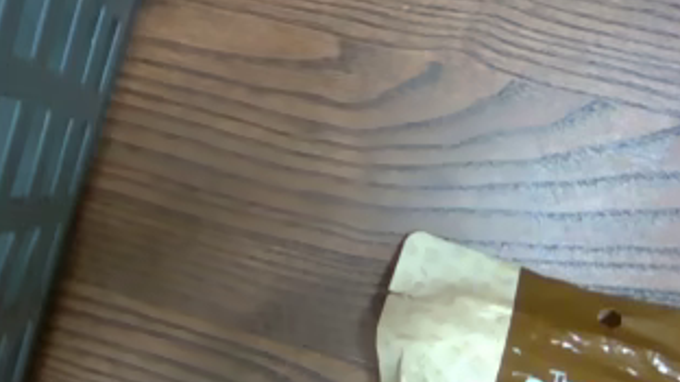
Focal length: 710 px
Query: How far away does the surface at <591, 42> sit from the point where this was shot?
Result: 280 mm
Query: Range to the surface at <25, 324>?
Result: 255 mm
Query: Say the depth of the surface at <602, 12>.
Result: 280 mm
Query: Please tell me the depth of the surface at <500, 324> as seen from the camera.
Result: 257 mm
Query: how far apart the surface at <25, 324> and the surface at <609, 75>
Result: 239 mm
